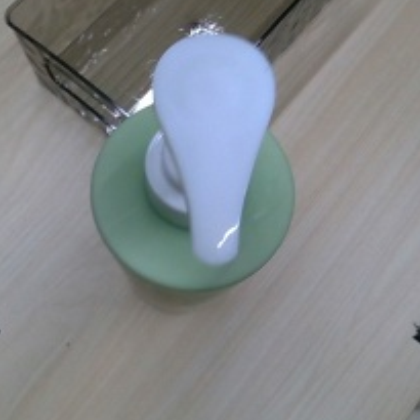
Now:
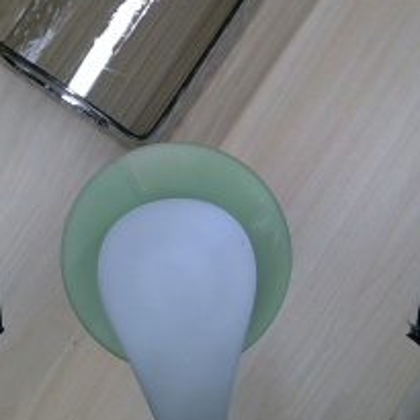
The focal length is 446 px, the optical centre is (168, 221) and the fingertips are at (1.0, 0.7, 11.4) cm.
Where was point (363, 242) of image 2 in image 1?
[357, 276]
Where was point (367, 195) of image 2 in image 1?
[361, 234]
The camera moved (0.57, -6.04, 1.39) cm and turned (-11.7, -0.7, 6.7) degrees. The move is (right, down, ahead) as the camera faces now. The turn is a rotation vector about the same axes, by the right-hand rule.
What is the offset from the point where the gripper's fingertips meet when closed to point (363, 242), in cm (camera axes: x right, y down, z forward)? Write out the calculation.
Same point in image 1: (357, 276)
Lens distortion: small
Corrected for the turn = (357, 276) rotated by (11.7, 0.7, -6.7) degrees = (363, 162)
Parallax in y = 162 - 242 = -80 px
Pixels from centre = 162 - 221 = -59 px
Depth = (focal length · move down - pixels from centre · move ahead) / parallax = (446 · (-6.04) - (-59) · 1.39) / (-80) = (-2693.84 - (-82.01)) / (-80) = -2611.83 / (-80) = 32.6 cm
Right of the camera ≈ 14.4 cm
Down from the camera ≈ 1.6 cm
From the fingertips = (right, down, depth) - fingertips = (14.4, 1.6, 32.6) - (1.0, 0.7, 11.4) = (13.4, 0.9, 21.2) cm
Would the fingertips close on that exact spot? no
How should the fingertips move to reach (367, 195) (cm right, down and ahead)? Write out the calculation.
Same point in image 1: (361, 234)
Lens distortion: small
Corrected for the turn = (361, 234) rotated by (11.7, 0.7, -6.7) degrees = (366, 118)
Parallax in y = 118 - 195 = -77 px
Pixels from centre = 118 - 221 = -103 px
Depth = (focal length · move down - pixels from centre · move ahead) / parallax = (446 · (-6.04) - (-103) · 1.39) / (-77) = (-2693.84 - (-143.17)) / (-77) = -2550.67 / (-77) = 33.1 cm
Right of the camera = (x - centre x) · depth / focal length = (367 - 168) · 33.1 / 446 = 14.8 cm
Down from the camera = (y - centre y) · depth / focal length = (195 - 221) · 33.1 / 446 = -1.9 cm
From the fingertips = (right, down, depth) - fingertips = (14.8, -1.9, 33.1) - (1.0, 0.7, 11.4) = (13.8, -2.6, 21.7) cm
Would the fingertips close on that exact spot? no
